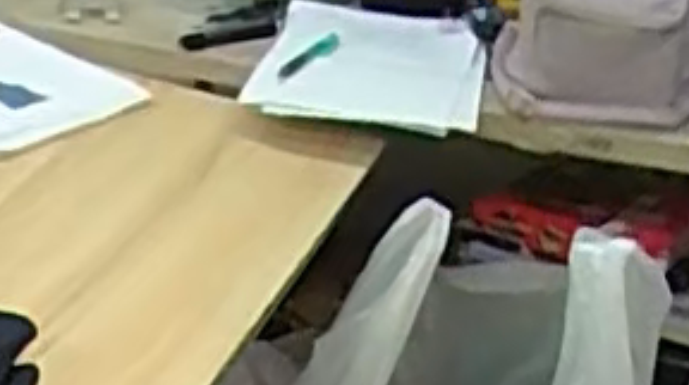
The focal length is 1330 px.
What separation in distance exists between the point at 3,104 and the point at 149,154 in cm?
16.6

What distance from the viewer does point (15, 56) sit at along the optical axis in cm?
136.3

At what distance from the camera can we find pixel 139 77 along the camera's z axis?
1.407 m

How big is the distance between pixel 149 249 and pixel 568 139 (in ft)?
1.475

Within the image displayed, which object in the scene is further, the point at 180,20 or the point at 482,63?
the point at 180,20

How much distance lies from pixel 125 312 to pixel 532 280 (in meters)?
0.539

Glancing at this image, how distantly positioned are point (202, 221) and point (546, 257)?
0.461m

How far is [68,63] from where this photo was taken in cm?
138.8

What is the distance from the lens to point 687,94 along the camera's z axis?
1.339 m

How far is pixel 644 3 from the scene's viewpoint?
1268 mm

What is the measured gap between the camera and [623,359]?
126.6 cm

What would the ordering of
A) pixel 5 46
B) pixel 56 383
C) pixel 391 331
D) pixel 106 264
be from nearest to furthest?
1. pixel 56 383
2. pixel 106 264
3. pixel 391 331
4. pixel 5 46

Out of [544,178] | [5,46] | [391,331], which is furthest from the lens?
[544,178]

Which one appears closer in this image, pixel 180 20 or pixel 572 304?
pixel 572 304

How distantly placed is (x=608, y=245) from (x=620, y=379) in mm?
128

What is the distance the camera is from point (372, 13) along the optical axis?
1.482 m

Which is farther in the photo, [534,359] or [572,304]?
[534,359]

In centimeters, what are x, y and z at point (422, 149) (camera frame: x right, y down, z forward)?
(8.6, -4.7, 146.7)

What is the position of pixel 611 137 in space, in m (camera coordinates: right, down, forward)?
(0.265, -0.055, 1.326)

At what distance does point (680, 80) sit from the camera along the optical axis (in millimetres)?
1329

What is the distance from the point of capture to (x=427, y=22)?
1.508 metres

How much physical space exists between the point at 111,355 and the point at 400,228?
354mm

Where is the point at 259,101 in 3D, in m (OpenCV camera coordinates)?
(-0.086, -0.092, 1.350)
